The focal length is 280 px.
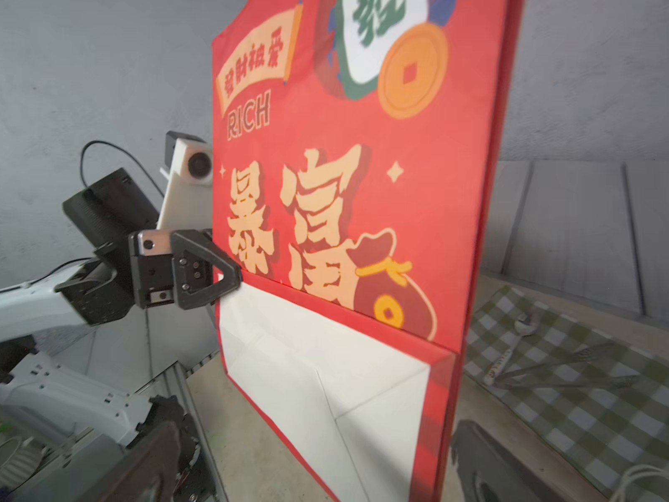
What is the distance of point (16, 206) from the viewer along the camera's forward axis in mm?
498

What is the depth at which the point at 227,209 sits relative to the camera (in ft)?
0.697

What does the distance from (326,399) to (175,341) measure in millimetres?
745

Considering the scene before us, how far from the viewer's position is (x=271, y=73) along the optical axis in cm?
15.7

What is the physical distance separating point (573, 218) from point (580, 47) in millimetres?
244

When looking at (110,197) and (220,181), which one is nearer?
(220,181)

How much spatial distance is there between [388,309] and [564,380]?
48.7 cm

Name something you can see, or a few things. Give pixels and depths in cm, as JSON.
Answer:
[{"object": "green checked cloth", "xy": [573, 418], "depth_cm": 39.4}, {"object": "red paper bag", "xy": [357, 208], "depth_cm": 11.6}, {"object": "spoon", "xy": [524, 327], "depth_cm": 51.6}]

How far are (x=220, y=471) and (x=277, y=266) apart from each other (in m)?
0.514

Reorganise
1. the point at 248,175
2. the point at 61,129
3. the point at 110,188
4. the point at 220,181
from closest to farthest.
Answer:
the point at 248,175, the point at 220,181, the point at 110,188, the point at 61,129

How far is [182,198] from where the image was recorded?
0.771 feet

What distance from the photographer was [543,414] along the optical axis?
40.8 centimetres

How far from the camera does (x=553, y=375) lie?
1.458 ft

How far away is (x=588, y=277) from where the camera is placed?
52.7 centimetres

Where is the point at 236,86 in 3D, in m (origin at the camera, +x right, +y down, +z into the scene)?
(-0.066, -0.101, 0.188)

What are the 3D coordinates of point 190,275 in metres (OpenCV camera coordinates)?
(-0.125, 0.020, 0.235)

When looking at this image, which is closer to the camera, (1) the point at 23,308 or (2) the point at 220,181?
(2) the point at 220,181

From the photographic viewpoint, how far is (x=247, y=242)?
194 mm
